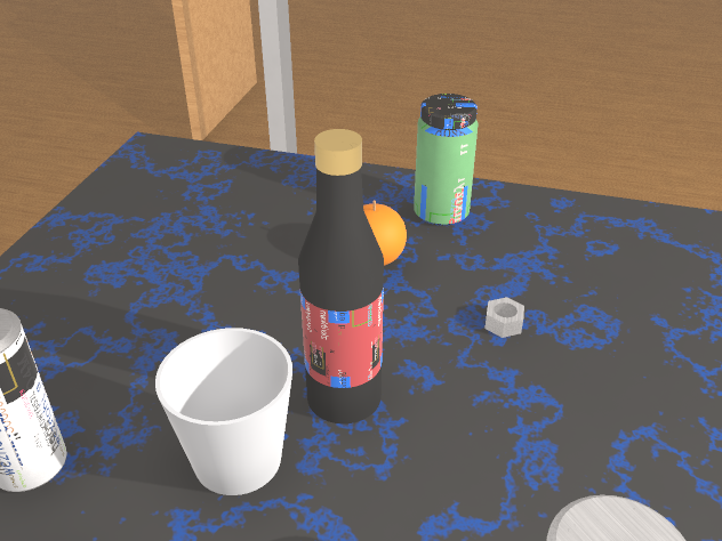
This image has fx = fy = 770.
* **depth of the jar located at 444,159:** 0.762 meters
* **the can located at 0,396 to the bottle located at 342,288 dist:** 0.230 meters
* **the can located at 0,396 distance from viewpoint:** 0.491 meters
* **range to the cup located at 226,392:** 0.575 meters
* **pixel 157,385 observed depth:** 0.508 meters
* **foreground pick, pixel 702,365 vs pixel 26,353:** pixel 26,353
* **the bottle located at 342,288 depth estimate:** 0.516 meters
